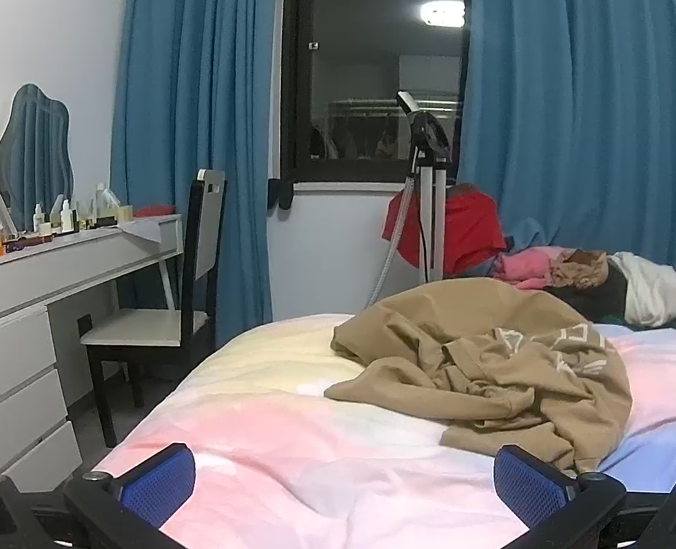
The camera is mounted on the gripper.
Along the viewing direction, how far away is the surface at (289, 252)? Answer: about 1919 mm
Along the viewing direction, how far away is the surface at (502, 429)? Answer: about 469 mm
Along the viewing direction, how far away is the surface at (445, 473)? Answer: about 378 mm
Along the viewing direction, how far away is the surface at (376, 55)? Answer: about 1878 mm
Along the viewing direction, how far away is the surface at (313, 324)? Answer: about 735 mm
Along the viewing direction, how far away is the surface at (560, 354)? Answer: about 528 mm
